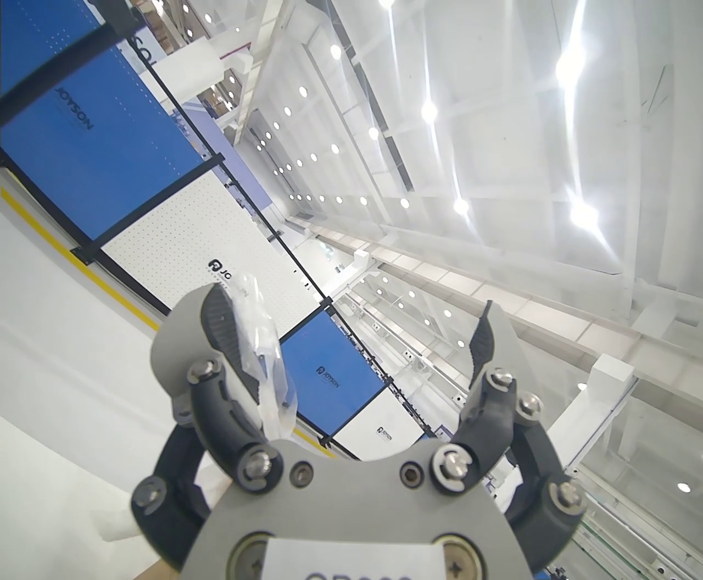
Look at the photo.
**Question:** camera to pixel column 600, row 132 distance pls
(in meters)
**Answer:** 5.07

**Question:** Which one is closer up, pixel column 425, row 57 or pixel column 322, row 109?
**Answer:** pixel column 425, row 57

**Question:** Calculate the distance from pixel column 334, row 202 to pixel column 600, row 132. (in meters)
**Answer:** 12.40

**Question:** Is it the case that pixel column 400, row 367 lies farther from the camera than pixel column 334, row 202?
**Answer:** no

